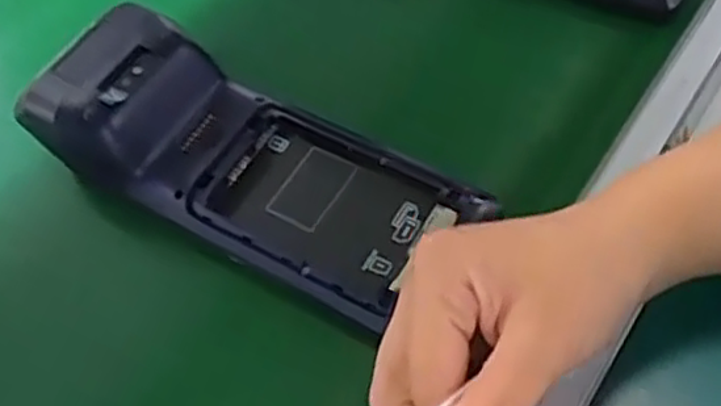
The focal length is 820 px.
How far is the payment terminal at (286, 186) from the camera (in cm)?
36.7
